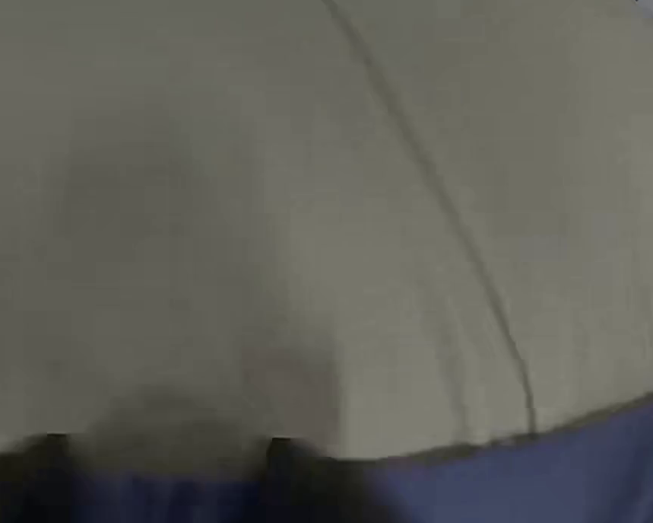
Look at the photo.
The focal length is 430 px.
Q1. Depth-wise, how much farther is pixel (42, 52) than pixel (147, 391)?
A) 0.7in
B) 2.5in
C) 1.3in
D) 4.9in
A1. C

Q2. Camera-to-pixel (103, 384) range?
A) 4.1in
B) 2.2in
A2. A

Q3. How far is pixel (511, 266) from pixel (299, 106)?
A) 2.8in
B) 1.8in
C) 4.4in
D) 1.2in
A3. C

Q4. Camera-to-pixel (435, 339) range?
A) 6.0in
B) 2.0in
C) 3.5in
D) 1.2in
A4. A

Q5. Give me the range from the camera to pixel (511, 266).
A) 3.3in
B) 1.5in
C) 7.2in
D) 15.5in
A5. C

